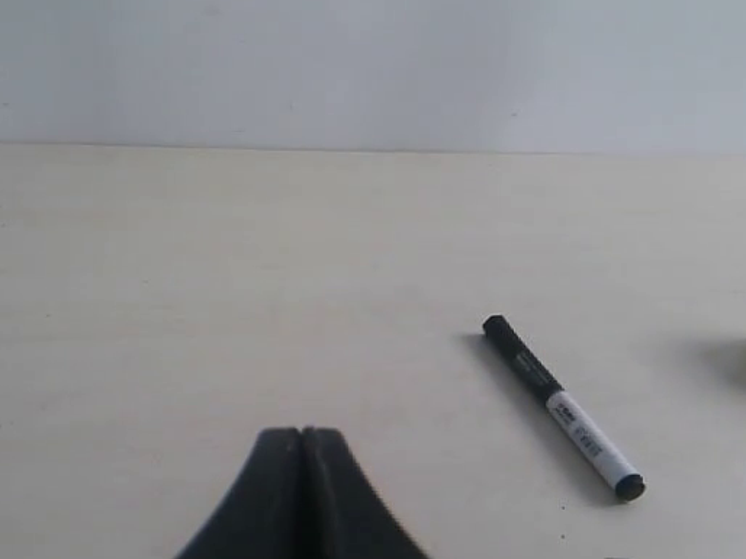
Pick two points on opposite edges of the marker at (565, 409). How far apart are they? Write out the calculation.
Real size ≈ 14.2 cm
Opposite edges: (490, 319), (638, 496)
Size in the image = √((638 - 490)² + (496 - 319)²) = 231 px
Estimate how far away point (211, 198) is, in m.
0.593
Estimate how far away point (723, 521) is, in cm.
36.4
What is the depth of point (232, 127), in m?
0.680
